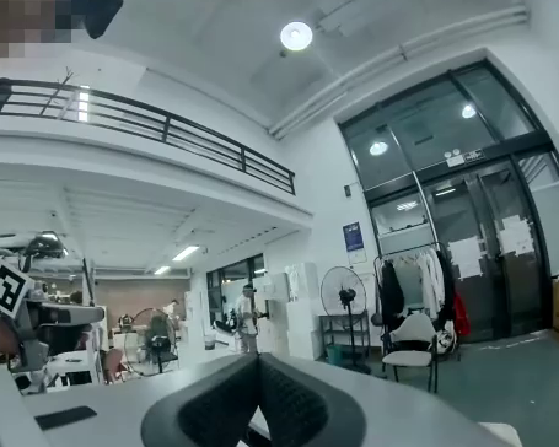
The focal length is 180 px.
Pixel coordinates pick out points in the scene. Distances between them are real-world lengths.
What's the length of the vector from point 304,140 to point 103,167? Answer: Around 4.1m
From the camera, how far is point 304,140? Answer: Around 4.5m
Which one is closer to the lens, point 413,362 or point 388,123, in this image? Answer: Point 413,362
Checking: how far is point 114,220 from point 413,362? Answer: Around 4.5m
